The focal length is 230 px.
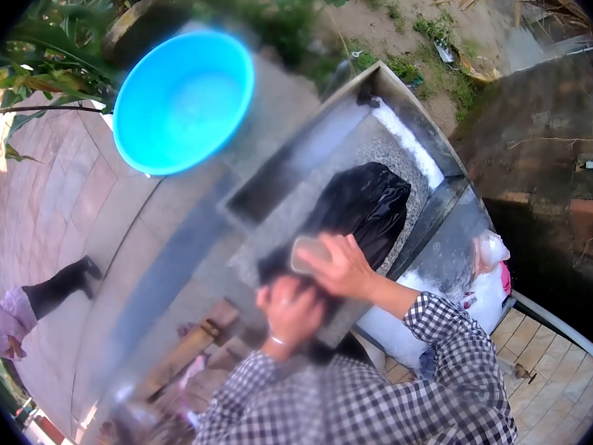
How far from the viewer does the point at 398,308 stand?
355mm

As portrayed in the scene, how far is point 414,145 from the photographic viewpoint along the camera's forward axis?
0.572 meters

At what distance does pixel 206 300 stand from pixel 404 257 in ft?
3.599

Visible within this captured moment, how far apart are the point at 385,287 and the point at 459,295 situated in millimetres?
397

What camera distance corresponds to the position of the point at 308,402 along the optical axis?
209 mm

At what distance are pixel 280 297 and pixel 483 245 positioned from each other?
0.627 m

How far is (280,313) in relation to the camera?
1.285 ft

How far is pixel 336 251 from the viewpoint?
1.292ft

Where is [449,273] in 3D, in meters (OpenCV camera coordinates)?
(0.439, 0.148, 0.537)

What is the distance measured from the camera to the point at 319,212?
0.453 m

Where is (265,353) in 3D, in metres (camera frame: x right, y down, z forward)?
(-0.059, 0.242, 0.372)

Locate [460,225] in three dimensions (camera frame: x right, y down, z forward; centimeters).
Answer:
(45.8, 0.8, 52.2)

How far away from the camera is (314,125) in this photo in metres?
0.577

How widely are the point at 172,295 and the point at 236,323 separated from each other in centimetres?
43.6

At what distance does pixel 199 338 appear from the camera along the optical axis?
46.16 inches

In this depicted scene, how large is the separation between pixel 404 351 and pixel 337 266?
0.397 m

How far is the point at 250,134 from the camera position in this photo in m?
0.569
